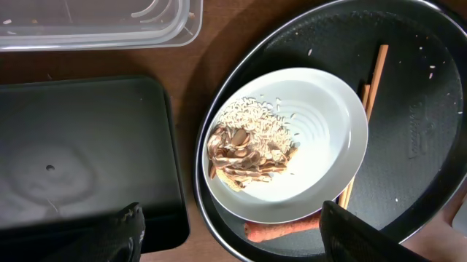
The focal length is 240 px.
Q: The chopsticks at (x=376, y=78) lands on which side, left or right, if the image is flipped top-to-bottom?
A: right
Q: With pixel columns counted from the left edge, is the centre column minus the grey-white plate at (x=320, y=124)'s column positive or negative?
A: negative
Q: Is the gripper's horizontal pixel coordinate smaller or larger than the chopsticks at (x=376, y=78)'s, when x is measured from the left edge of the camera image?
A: smaller
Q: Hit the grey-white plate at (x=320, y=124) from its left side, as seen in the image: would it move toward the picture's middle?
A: no
